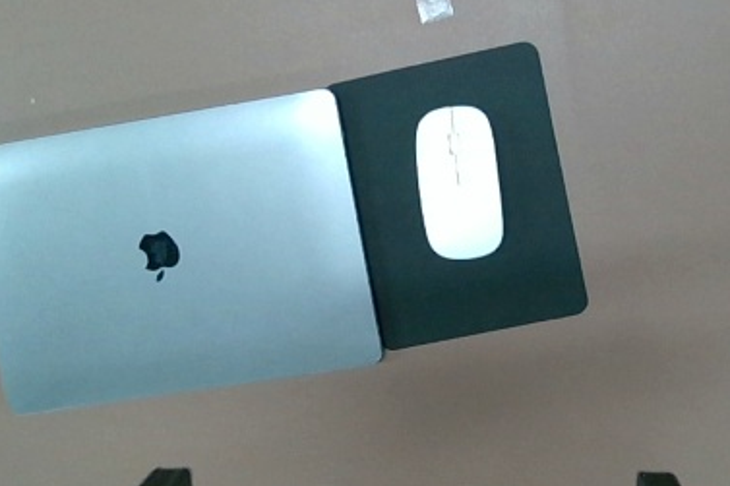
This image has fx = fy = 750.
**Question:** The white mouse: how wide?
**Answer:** Something like 6.0cm.

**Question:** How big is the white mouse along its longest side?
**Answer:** It measures roughly 11.3cm.

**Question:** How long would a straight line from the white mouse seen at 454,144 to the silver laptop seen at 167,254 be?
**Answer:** roughly 23.0cm

